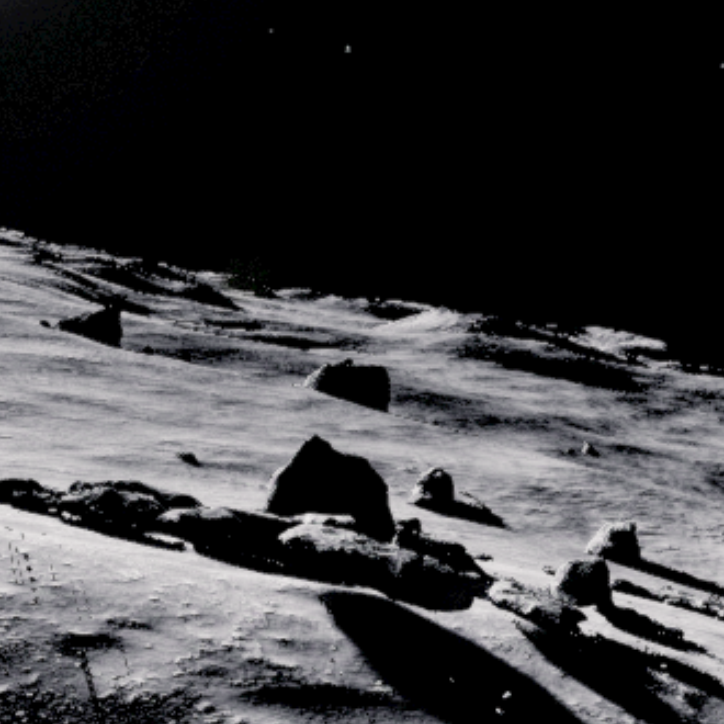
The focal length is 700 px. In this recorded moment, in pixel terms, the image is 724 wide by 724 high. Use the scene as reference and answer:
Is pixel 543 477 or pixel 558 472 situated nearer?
pixel 543 477

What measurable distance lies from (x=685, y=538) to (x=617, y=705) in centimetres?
4610

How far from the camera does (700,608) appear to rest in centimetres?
1646

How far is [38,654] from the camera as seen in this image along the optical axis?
3539mm

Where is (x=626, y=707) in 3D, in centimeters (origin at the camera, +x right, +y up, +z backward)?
(195, -257, -504)

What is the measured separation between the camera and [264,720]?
3445 millimetres

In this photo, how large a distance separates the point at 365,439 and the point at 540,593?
6039 centimetres

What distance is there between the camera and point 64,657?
3.57 m

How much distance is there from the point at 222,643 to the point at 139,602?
0.74 metres

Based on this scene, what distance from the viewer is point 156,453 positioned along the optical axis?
45.8m

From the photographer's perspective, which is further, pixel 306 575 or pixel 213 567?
pixel 306 575

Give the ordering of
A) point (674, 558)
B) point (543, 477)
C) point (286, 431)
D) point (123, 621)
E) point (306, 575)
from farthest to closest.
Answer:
point (286, 431)
point (543, 477)
point (674, 558)
point (306, 575)
point (123, 621)

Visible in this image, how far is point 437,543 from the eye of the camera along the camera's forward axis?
2059 centimetres

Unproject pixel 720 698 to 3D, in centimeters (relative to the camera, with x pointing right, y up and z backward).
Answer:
(307, -291, -587)

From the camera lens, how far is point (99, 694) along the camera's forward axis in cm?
335

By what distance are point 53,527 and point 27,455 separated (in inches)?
1379

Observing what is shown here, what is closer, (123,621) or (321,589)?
(123,621)

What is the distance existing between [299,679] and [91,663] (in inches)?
47.7

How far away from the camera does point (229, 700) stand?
3557 millimetres

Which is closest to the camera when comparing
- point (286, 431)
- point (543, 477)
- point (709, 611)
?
point (709, 611)

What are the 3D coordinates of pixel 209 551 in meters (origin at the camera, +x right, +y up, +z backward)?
(-1.68, -2.10, -7.49)

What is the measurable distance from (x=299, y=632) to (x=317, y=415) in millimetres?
73265

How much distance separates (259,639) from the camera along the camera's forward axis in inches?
178
